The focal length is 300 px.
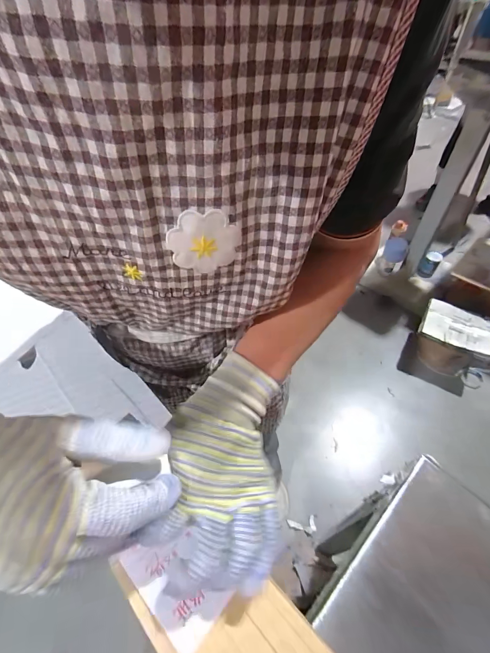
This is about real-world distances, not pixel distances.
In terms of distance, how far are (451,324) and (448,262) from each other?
490 mm

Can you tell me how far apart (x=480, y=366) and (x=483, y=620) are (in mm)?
1168

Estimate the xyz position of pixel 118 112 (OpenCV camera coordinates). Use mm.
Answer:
(-57, -96, 135)

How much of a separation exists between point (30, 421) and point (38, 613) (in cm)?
117.5

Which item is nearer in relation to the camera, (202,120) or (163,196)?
(202,120)

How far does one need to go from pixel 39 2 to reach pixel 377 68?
0.152 meters

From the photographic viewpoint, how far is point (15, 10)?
0.363 ft

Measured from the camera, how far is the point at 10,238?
0.613 ft

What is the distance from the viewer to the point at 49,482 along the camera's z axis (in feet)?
0.506

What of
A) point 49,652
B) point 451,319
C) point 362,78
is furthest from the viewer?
point 451,319

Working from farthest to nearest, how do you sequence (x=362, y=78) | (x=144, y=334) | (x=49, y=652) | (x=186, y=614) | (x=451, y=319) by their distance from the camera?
(x=451, y=319)
(x=49, y=652)
(x=144, y=334)
(x=186, y=614)
(x=362, y=78)

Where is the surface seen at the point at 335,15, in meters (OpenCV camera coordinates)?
(0.041, -0.142, 0.137)

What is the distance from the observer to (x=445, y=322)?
113.6cm

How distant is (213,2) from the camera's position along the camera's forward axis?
0.389 ft

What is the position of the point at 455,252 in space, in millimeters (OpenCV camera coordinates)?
(1018, -356, 1453)

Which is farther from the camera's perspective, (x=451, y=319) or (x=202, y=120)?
(x=451, y=319)

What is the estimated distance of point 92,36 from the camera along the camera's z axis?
0.380 ft

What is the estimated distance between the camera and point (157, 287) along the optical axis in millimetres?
227

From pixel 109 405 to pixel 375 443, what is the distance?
1.033m

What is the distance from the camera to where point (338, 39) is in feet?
0.460

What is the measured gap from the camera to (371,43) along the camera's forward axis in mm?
150

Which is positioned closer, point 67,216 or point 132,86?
point 132,86

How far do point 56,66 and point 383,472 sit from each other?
122.6cm
